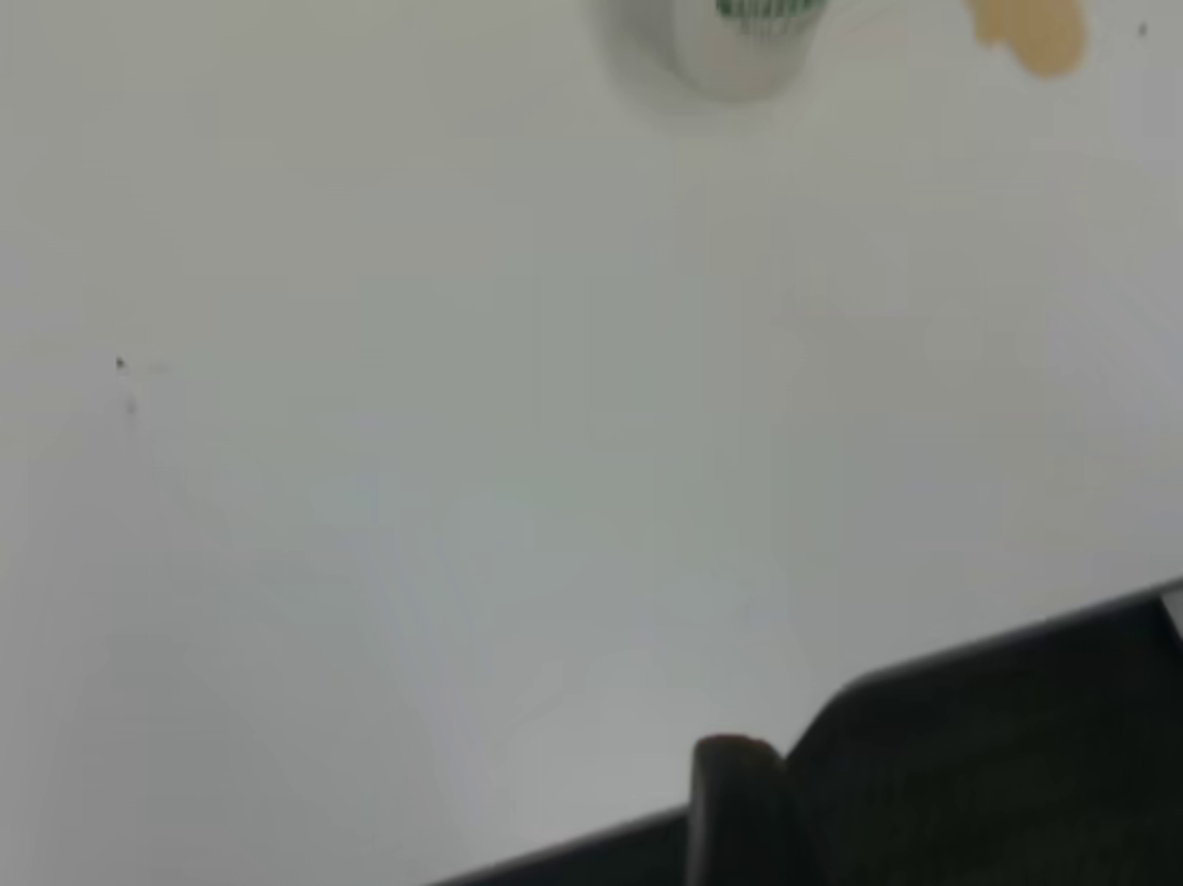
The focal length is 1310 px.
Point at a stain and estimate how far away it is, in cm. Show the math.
Pixel: (1046, 41)
Edge pixels: (979, 38), (1085, 38)
Size in the image = 1085 - 979 = 106 px
Physical size ≈ 5.0 cm
Distance = focal length * physical size / size in the image = 1310 * 5.0 / 106 = 61.8 cm
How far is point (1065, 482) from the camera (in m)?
0.540
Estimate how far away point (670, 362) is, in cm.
56.1
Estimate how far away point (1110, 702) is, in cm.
138.9
